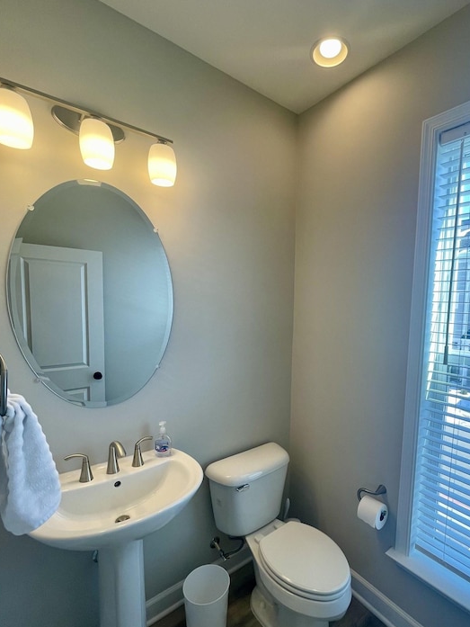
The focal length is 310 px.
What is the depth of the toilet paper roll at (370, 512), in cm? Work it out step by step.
Edges: (358, 502), (386, 521)
Real size ≈ 15.5 cm
Size in pixels = √((386 − 358)² + (521 − 502)²) = 34 px
Depth = focal length × real size / size in pixels = 310 × 15.5 / 34 = 141.3 cm
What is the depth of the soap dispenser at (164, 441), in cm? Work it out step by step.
Edges: (160, 421), (164, 456)
Real size ≈ 15.3 cm
Size in pixels = √((164 − 160)² + (456 − 421)²) = 35 px
Depth = focal length × real size / size in pixels = 310 × 15.3 / 35 = 135.5 cm
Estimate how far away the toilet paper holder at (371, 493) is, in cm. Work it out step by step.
Edges: (356, 494), (386, 489)
Real size ≈ 14.9 cm
Size in pixels = √((386 − 356)² + (494 − 489)²) = 30 px
Depth = focal length × real size / size in pixels = 310 × 14.9 / 30 = 154.0 cm
